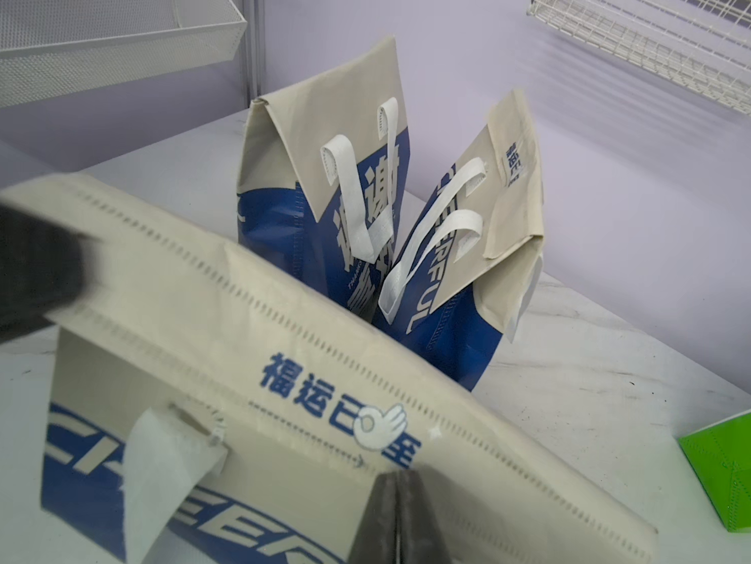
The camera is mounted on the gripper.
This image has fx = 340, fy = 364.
1. How much lateral travel brings the tool tip in line with the white handle strip located at 464,220? Use centimeters.
right: 4.4
2. Is the takeout bag located at 237,406 at a distance of less than 2 cm from the tips of the gripper fingers?
no
3. What vertical jog, in the end effector's frame, puts the fingertips in line with the white handle strip located at 464,220? Use centimeters.
up: 2.8
4. The white handle strip located at 464,220 — depth? Use centimeters. Just the number.
23.0
